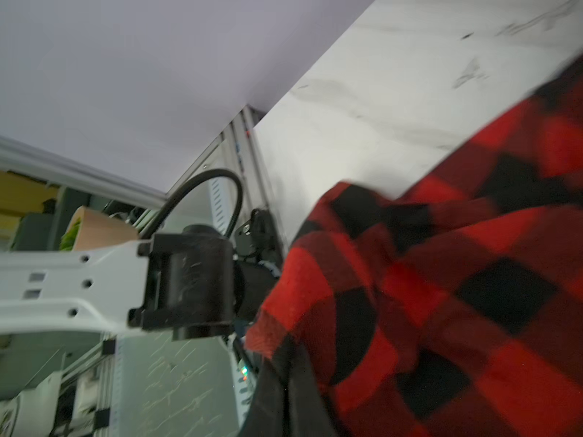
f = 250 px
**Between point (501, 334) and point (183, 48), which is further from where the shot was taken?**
Of point (183, 48) and point (501, 334), the one farther from the camera is point (183, 48).

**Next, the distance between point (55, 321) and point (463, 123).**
Going straight from point (55, 321) to point (463, 123) covers 13.7 inches.

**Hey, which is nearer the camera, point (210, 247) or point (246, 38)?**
Of the two, point (210, 247) and point (246, 38), the one nearest the camera is point (210, 247).

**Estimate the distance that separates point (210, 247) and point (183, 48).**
The vector from point (210, 247) to point (183, 48) has a length of 12.3 inches.

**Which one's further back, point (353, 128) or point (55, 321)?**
Given point (353, 128) and point (55, 321), the farther one from the lens is point (353, 128).

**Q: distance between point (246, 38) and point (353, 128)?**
Taking depth into account, point (246, 38) and point (353, 128) are 8.7 inches apart.

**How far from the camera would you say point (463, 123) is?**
Looking through the camera, point (463, 123) is about 8.6 inches away.

